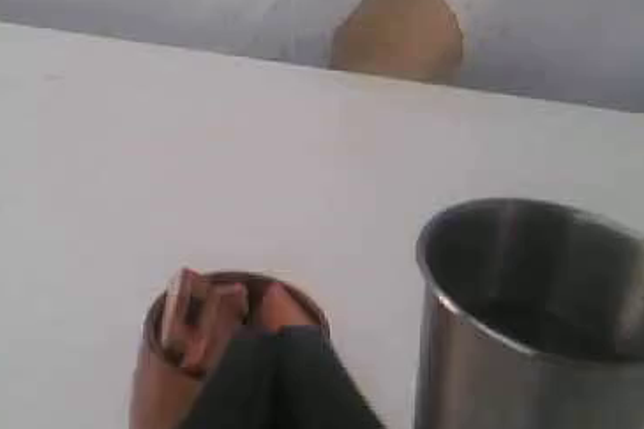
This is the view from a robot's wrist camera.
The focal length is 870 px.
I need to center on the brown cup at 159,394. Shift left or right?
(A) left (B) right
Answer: A
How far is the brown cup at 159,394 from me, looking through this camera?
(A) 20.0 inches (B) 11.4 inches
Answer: B
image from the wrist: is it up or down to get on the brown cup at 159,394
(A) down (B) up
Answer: A
